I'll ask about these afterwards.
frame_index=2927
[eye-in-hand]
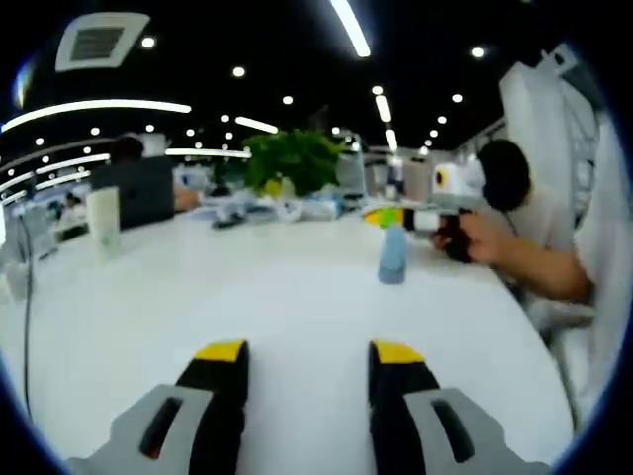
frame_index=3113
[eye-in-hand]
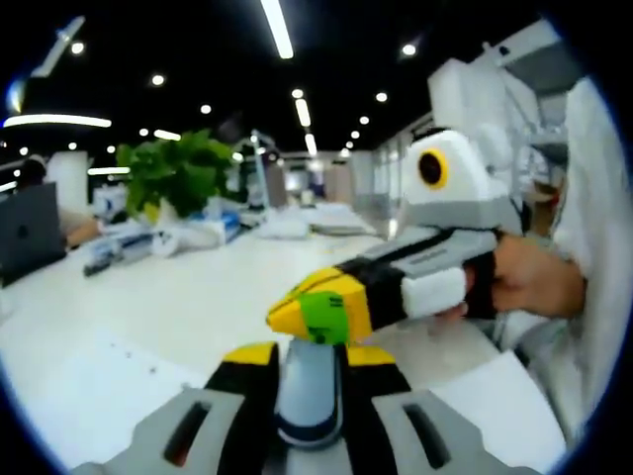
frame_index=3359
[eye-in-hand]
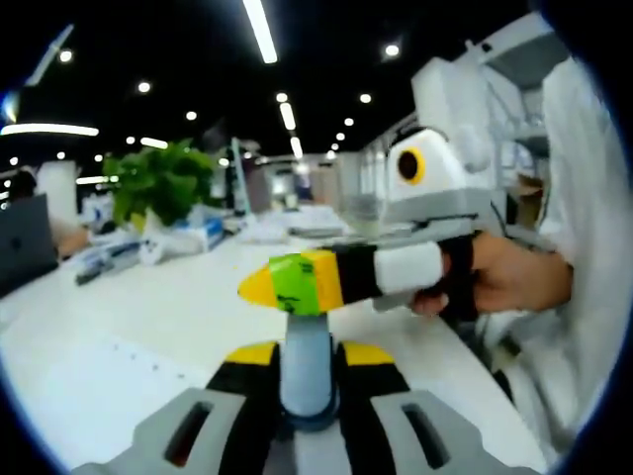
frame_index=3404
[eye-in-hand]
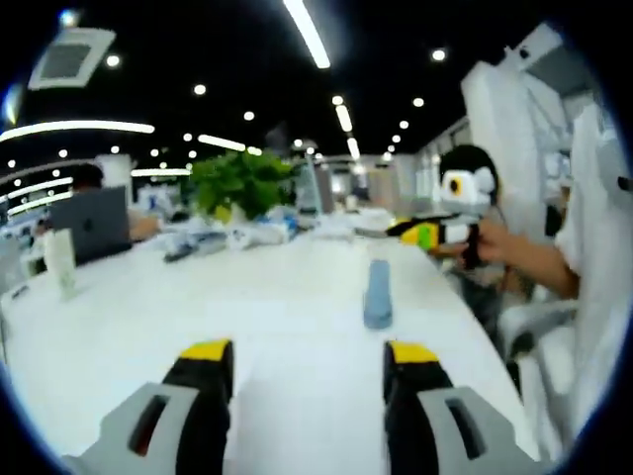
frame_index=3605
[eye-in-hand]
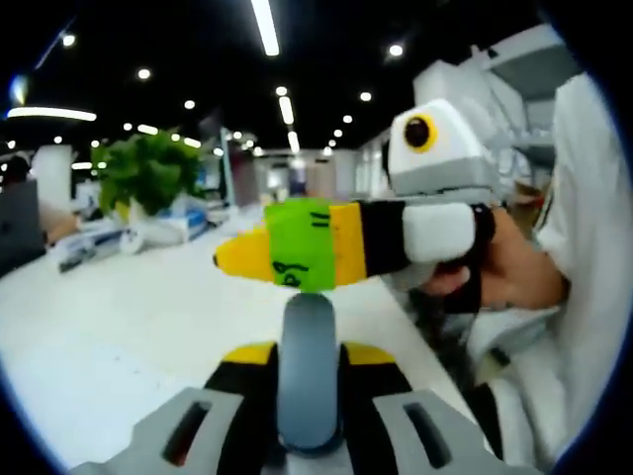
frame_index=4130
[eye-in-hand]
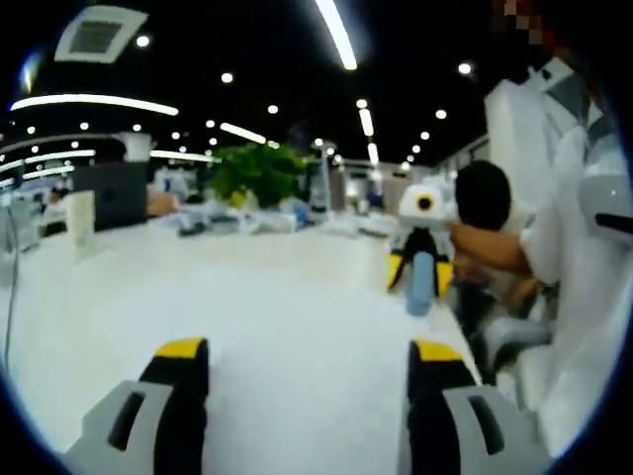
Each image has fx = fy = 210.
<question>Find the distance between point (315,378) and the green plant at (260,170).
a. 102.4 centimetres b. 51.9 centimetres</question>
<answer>b</answer>
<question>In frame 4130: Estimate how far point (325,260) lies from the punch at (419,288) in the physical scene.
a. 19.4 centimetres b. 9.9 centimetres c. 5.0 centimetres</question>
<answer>a</answer>
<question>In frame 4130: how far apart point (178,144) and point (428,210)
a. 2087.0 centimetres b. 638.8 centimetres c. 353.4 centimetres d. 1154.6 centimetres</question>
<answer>b</answer>
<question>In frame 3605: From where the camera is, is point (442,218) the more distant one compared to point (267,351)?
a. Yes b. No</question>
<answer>b</answer>
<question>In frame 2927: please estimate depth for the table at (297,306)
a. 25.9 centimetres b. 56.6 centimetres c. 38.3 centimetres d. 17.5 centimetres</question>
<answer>d</answer>
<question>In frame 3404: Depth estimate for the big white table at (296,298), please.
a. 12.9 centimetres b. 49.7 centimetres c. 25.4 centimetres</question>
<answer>c</answer>
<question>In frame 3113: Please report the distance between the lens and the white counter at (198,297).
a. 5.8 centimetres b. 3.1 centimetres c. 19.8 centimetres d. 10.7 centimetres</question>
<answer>c</answer>
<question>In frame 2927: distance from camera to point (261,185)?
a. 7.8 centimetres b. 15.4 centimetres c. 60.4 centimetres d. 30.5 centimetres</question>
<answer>c</answer>
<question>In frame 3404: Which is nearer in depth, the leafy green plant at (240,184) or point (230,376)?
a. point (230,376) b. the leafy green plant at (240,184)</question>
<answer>a</answer>
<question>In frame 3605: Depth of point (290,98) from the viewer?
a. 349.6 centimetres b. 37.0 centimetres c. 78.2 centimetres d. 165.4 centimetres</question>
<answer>a</answer>
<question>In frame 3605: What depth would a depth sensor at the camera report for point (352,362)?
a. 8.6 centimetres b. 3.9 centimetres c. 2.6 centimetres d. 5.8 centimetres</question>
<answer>a</answer>
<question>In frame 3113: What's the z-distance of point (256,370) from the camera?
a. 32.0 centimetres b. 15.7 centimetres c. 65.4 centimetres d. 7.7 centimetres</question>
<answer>d</answer>
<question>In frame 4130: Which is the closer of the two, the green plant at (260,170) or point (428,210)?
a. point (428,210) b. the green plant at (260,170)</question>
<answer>a</answer>
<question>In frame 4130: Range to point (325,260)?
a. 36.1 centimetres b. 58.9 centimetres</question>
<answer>a</answer>
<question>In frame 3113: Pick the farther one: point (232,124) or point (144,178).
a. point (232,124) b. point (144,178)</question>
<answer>a</answer>
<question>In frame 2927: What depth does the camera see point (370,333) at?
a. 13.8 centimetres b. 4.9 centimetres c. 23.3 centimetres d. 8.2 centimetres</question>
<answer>a</answer>
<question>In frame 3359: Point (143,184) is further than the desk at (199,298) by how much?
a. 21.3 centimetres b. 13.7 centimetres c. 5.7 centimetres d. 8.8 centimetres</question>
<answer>d</answer>
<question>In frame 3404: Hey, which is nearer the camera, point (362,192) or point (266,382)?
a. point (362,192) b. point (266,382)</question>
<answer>b</answer>
